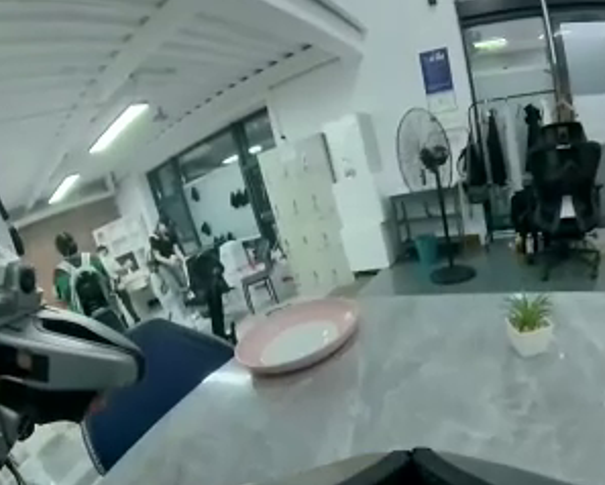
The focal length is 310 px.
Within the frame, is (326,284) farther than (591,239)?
Yes

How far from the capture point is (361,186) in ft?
10.429

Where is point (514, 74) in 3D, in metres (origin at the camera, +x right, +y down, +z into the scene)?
(2.044, -1.908, 2.613)

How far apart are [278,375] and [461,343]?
12.36 inches

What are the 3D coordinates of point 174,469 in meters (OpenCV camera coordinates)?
(-0.201, 0.297, 0.371)

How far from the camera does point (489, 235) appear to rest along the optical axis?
2.955 m

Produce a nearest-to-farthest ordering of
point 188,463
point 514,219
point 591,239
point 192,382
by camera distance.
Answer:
1. point 188,463
2. point 192,382
3. point 591,239
4. point 514,219

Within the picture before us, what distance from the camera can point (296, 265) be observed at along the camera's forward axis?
13.274 feet

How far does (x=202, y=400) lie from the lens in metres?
0.523

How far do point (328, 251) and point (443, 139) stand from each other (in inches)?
70.53

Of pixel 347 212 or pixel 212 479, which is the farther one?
pixel 347 212

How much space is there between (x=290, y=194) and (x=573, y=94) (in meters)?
3.343

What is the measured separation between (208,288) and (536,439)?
5.383ft

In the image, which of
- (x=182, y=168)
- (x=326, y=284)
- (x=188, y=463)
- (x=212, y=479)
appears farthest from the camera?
(x=182, y=168)

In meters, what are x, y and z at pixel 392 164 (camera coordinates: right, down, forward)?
(0.948, -0.895, 3.343)

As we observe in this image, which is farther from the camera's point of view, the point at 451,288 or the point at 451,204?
the point at 451,204

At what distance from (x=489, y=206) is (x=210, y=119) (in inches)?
157.81

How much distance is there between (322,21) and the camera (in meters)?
2.611

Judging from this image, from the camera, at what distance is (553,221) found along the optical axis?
1687mm

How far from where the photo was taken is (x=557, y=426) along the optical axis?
199 mm

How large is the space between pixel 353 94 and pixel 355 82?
13.8 cm

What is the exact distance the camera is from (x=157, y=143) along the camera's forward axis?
5508 millimetres

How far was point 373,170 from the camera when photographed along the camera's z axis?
3.273 m
